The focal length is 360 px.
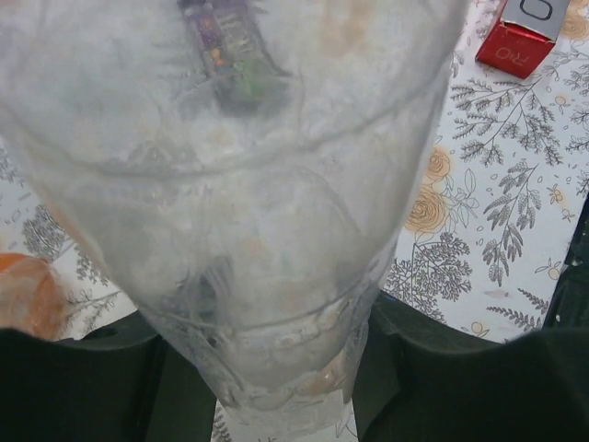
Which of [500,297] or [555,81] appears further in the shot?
[555,81]

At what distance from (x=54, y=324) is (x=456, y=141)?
0.317m

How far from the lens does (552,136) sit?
11.62 inches

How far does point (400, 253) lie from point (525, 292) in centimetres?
9.0

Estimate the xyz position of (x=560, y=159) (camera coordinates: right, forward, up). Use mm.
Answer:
(220, 287, 52)

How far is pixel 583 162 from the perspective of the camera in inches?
11.31

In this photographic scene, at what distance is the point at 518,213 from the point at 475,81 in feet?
0.409

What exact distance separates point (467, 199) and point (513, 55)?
0.450ft

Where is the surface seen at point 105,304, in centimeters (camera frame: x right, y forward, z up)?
(-11.8, 23.3, -5.2)

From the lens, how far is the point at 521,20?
28.4 centimetres

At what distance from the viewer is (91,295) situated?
0.235 meters

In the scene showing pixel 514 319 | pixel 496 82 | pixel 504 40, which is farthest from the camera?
pixel 496 82

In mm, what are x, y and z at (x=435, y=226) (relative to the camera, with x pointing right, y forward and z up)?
(108, 262, -2)

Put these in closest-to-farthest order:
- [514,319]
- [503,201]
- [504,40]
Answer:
[514,319] < [503,201] < [504,40]

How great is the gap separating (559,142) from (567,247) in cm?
9.2

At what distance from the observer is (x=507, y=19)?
0.285m

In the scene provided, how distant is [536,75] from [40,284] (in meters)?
0.415

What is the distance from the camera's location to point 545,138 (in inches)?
11.58

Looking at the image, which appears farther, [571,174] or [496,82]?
[496,82]

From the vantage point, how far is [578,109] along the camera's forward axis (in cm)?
30.6

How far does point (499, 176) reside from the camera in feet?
0.917

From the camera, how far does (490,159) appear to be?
0.933 ft
